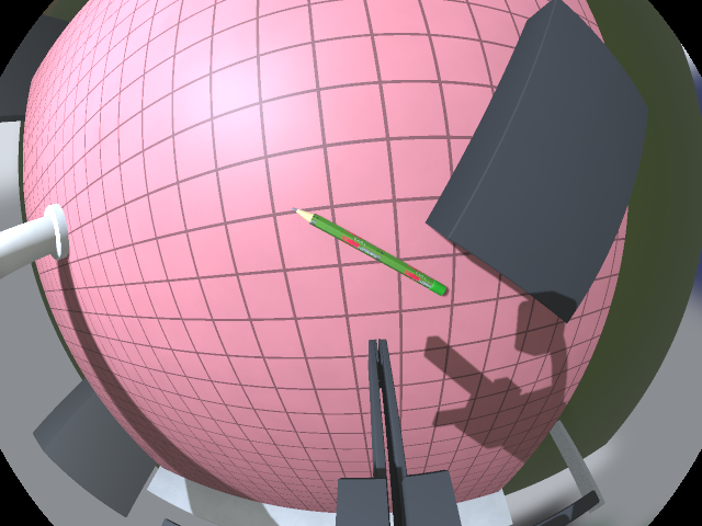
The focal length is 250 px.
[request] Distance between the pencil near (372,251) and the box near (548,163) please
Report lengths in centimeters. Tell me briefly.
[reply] The distance separating the pencil near (372,251) and the box near (548,163) is roughly 13.1cm.
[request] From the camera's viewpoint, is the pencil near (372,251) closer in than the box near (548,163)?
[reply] no
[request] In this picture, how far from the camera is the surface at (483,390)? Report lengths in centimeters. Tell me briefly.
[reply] The depth of the surface at (483,390) is 22.2cm.
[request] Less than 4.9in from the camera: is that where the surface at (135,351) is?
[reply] no
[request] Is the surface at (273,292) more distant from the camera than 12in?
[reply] no
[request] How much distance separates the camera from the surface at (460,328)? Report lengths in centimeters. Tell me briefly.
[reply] The estimated depth of the surface at (460,328) from the camera is 19.7cm.
